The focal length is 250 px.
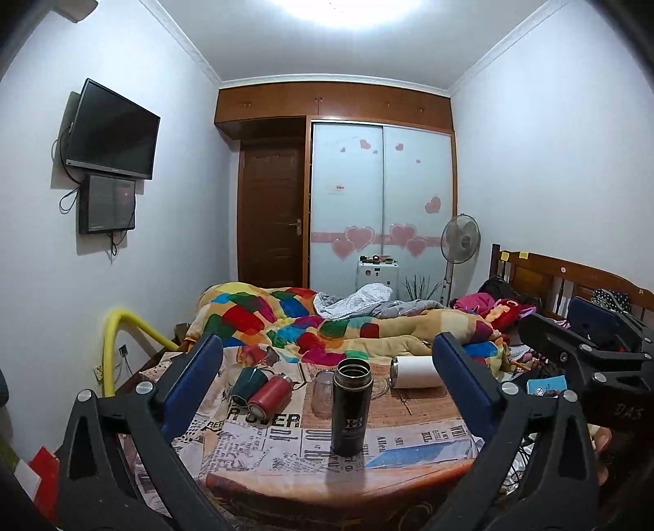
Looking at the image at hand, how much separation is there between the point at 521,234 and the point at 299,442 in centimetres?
179.0

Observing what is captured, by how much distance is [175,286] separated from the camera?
5.791 ft

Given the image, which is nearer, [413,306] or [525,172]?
[413,306]

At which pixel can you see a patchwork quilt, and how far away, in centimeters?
(335, 326), 109.7 centimeters

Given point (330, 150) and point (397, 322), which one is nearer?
point (397, 322)

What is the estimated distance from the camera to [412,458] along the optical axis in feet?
1.144

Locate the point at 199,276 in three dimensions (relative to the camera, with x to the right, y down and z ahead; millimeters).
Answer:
(-1248, 125, 2232)

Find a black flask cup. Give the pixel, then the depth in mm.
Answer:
(351, 406), 344 mm

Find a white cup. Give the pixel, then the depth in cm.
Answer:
(416, 371), 53.8 cm

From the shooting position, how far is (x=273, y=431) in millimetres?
431

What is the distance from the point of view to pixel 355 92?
2.160 meters

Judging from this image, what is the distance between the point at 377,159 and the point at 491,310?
1.797 m

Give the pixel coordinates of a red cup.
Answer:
(269,394)

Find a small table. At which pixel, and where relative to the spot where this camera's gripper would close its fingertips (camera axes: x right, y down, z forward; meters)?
(285, 476), offset (-0.073, 0.340, 0.190)

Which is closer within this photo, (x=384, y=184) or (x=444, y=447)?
(x=444, y=447)

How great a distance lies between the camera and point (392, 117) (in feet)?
7.245

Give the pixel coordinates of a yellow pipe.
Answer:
[109, 350]

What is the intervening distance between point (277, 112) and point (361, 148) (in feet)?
3.095

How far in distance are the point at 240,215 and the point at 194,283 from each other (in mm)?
1211

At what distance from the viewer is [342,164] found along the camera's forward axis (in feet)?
7.693

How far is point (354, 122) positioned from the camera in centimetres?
223.8

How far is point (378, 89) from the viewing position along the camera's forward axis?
215.1cm

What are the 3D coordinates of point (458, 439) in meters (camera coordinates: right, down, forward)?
(0.271, 0.365, 0.374)
